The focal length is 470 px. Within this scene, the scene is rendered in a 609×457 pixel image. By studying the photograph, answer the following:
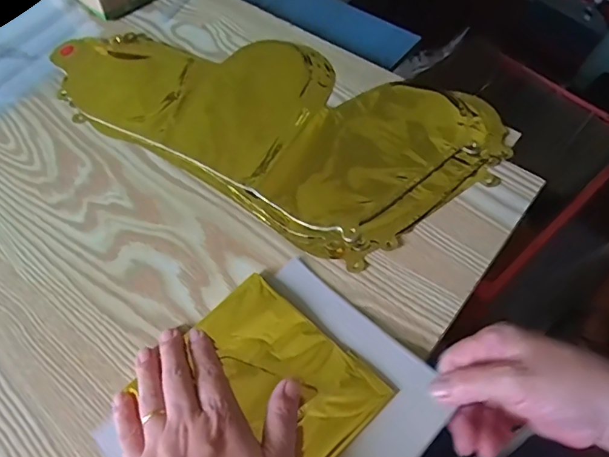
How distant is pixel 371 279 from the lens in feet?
1.250

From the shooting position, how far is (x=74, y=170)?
451mm

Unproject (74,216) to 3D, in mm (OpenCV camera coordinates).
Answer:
(-207, -11, 420)

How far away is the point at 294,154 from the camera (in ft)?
1.478

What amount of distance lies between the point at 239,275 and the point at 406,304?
0.450 ft

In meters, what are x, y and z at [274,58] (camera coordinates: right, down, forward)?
(-0.034, -0.193, 0.532)

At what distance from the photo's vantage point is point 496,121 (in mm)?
464

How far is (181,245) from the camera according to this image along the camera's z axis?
0.401 meters

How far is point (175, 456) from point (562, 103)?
35.37 inches

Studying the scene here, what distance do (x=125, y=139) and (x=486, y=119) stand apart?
361 millimetres

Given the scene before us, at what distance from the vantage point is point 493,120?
0.464 metres

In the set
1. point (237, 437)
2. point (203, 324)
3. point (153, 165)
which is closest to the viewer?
point (237, 437)

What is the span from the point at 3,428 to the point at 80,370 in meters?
0.059

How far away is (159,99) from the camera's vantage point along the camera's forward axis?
1.618 feet

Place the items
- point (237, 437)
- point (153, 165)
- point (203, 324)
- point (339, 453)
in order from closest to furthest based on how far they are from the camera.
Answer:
point (237, 437), point (339, 453), point (203, 324), point (153, 165)

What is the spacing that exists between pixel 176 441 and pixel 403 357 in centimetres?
16.0

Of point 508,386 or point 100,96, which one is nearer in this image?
point 508,386

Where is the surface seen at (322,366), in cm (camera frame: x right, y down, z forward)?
(1.3, 9.8, 33.3)

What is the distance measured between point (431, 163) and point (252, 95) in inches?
7.91

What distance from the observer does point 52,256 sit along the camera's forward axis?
0.399 metres

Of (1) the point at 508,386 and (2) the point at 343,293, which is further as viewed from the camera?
(2) the point at 343,293

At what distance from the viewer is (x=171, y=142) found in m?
0.466

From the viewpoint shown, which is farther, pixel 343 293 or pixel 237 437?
pixel 343 293
